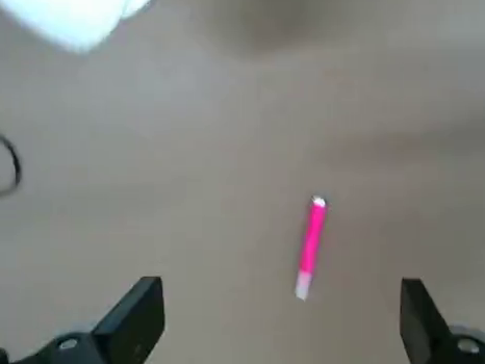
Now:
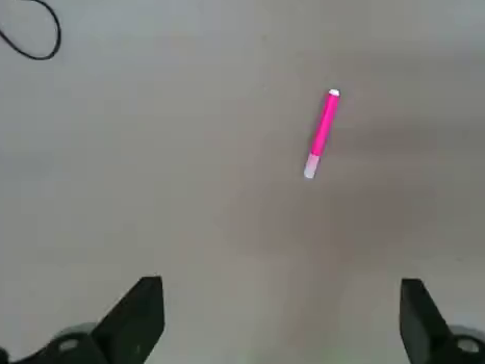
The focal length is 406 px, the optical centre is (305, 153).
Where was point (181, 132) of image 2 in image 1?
[154, 258]
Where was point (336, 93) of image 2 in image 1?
[321, 203]
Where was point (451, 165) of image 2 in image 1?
[467, 271]
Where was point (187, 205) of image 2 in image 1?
[169, 336]
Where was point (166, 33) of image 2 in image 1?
[128, 156]
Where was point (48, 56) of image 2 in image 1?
[9, 189]
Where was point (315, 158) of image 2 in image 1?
[307, 276]
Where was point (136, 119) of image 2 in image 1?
[105, 248]
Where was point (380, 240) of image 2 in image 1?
[393, 361]
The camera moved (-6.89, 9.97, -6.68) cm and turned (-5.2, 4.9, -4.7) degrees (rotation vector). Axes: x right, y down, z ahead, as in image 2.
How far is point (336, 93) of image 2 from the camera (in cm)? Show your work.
In image 1: (321, 203)
Lens distortion: small
Corrected for the turn = (321, 203) rotated by (5.2, -4.9, 4.7) degrees = (284, 166)
Shift in y = 166 - 93 = 73 px
Pixels from centre = 166 - 153 = 13 px
Depth = (focal length * move down - pixels from centre * move ahead) / shift = (406 * 9.97 - 13 * (-6.68)) / 73 = (4047.82 - (-86.84)) / 73 = 4134.66 / 73 = 56.6 cm
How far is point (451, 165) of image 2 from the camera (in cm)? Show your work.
In image 1: (467, 271)
Lens distortion: small
Corrected for the turn = (467, 271) rotated by (5.2, -4.9, 4.7) degrees = (417, 240)
Shift in y = 240 - 165 = 75 px
Pixels from centre = 240 - 153 = 87 px
Depth = (focal length * move down - pixels from centre * move ahead) / shift = (406 * 9.97 - 87 * (-6.68)) / 75 = (4047.82 - (-581.16)) / 75 = 4628.98 / 75 = 61.7 cm
